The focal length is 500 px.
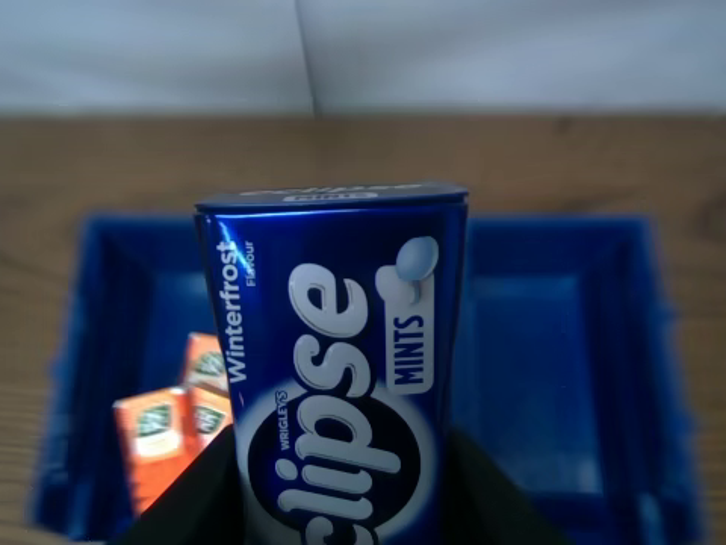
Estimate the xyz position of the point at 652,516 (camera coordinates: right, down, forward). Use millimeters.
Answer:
(146, 123, 248)

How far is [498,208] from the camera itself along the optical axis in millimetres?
367

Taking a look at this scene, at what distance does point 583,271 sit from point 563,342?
1.92 inches

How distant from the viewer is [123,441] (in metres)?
0.28

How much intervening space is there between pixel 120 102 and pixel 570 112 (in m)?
0.34

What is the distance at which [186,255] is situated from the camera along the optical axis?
0.31m

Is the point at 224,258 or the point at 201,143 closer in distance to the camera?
the point at 224,258

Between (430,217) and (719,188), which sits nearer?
(430,217)

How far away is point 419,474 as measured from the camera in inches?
2.79

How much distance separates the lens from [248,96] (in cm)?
34.9

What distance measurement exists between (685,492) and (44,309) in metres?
0.40

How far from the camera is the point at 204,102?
361 millimetres

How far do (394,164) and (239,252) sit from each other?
0.33m

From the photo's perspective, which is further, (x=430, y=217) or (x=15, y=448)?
(x=15, y=448)

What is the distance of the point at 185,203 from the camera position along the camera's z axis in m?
0.37

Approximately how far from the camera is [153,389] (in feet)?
1.04

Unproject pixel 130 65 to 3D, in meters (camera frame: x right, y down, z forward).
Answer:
(-0.157, -0.139, 0.331)

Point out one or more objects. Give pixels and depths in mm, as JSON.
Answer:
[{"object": "tray", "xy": [563, 326], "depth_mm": 333}, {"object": "blue mint tin", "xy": [336, 364], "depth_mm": 68}]
